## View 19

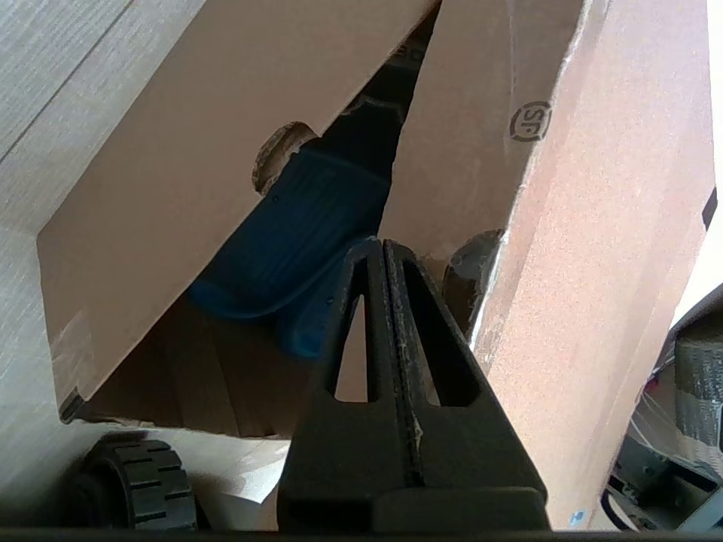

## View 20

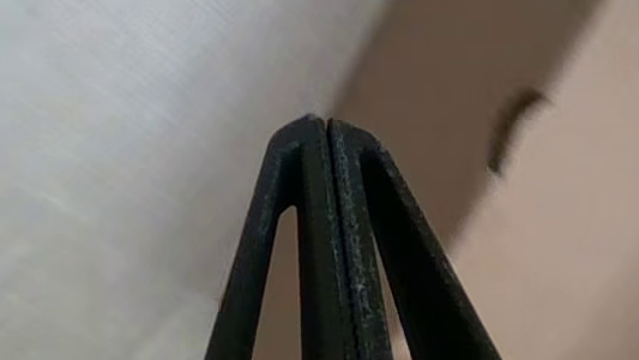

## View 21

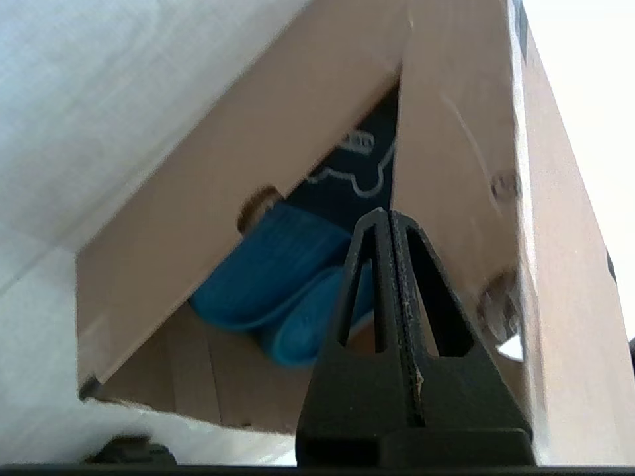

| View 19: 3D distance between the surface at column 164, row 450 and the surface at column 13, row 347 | 17 centimetres |
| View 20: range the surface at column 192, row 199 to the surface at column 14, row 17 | 11 centimetres |
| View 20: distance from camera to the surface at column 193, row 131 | 33 centimetres |
